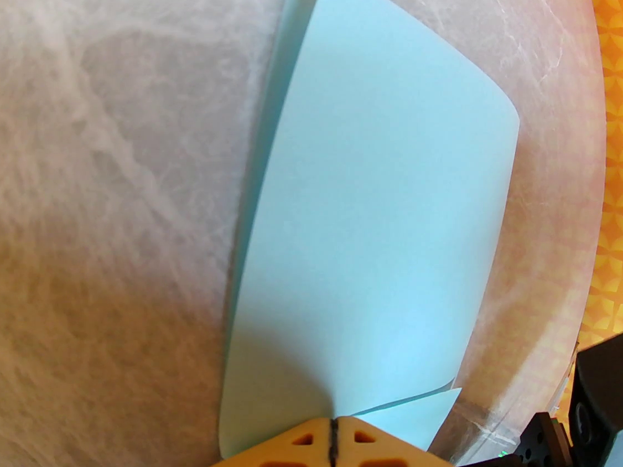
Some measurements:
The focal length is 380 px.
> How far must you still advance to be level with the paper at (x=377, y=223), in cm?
Approximately 2 centimeters.
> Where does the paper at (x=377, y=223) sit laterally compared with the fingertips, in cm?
2 centimeters right.
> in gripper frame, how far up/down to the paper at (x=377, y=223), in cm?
5 centimeters up.
